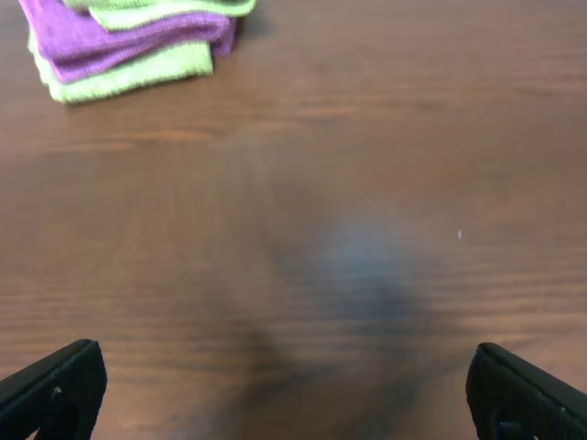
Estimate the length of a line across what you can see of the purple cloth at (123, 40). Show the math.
True size ≈ 15.9 cm
Endpoints: (37, 40), (232, 40)
Apparent size = 232 - 37 = 195 px
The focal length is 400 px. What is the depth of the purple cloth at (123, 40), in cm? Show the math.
Depth = focal length · true size / apparent size = 400 · 15.9 / 195 = 32.6 cm
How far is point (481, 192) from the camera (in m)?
0.255
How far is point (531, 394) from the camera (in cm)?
7.2
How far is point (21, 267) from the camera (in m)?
0.252
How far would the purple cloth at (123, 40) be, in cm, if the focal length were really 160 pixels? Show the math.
Depth = focal length · true size / apparent size = 160 · 15.9 / 195 = 13.0 cm
